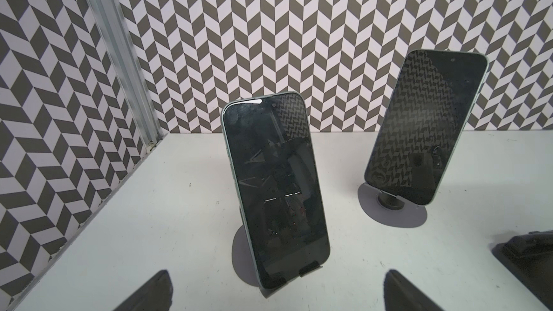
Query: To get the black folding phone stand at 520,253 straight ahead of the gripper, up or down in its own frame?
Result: Down
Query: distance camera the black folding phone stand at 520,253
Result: 21.7 cm
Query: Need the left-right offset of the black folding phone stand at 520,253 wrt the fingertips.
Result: Right 25.4 cm
